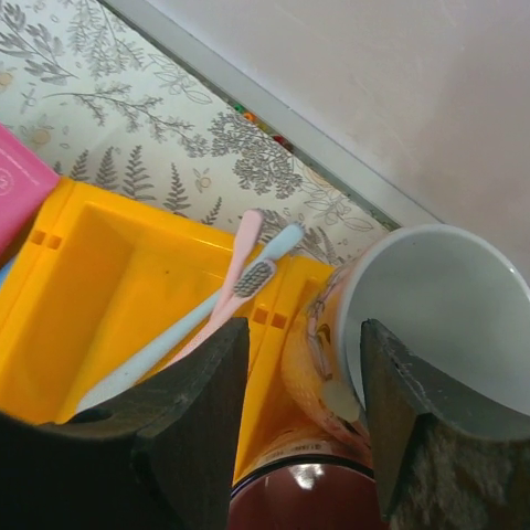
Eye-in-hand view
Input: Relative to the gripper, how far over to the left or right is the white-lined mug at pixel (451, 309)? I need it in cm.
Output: Right 6 centimetres
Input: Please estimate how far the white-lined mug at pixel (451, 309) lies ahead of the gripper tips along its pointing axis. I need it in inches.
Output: 1 inch
